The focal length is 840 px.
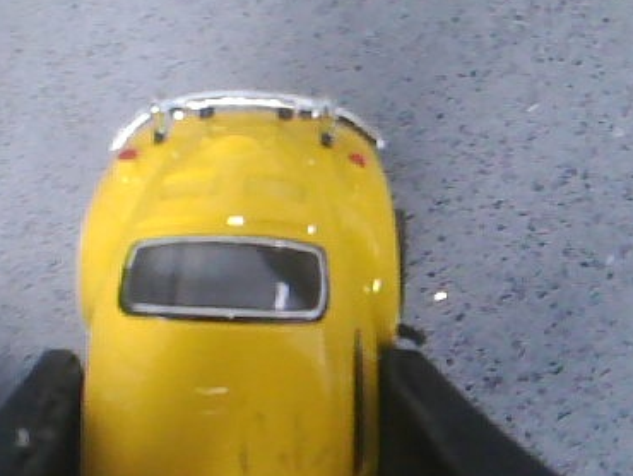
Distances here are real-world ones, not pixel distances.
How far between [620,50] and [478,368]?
11.6 cm

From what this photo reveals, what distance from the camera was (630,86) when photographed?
11.39 inches

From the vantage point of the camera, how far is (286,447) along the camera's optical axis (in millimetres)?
93

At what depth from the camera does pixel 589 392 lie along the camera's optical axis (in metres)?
0.284

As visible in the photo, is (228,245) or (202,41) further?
(202,41)

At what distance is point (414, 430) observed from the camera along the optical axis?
3.56 inches

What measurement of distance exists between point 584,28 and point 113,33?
0.183 meters

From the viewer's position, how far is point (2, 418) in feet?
0.295

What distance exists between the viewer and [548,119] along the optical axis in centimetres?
29.5

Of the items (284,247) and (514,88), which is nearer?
(284,247)

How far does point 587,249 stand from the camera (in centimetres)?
28.8

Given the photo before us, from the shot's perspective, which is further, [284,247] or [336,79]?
[336,79]

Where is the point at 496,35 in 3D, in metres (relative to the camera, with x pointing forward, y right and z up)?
(0.303, 0.063, 0.071)

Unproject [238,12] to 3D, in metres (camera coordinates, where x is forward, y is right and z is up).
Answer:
(0.331, -0.031, 0.089)

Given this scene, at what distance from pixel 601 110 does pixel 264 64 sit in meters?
0.122

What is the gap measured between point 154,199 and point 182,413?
0.028 metres

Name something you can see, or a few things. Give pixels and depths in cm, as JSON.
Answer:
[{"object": "yellow beetle", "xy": [233, 406], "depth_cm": 9.4}]

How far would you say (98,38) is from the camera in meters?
0.349
